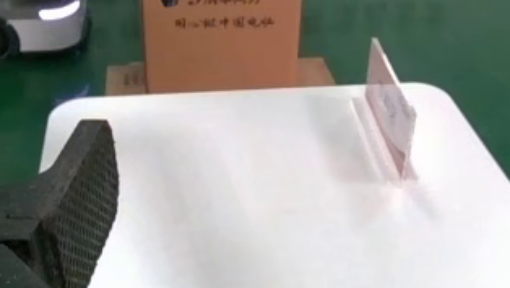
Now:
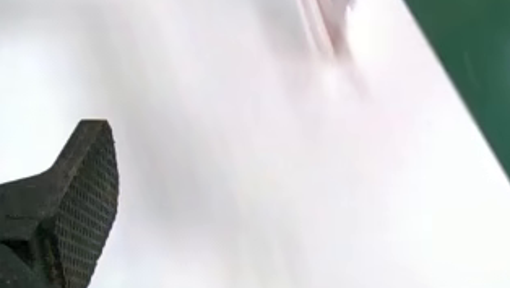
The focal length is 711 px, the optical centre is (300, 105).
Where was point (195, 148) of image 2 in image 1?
[264, 275]
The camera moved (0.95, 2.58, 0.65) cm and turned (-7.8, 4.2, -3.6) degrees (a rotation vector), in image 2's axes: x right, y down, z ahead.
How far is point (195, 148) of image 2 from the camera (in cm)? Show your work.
Match in image 1: (264, 275)
Lens distortion: small
With the camera's turn undone = (264, 275) rotated by (7.8, -4.2, 3.6) degrees = (205, 172)
Parallax in y = 172 - 148 = 24 px
Pixels from centre = 172 - 105 = 67 px
Depth = (focal length · move down - pixels from centre · move ahead) / parallax = (711 · 2.58 - 67 · 0.65) / 24 = (1834.38 - 43.55) / 24 = 1790.83 / 24 = 74.6 cm
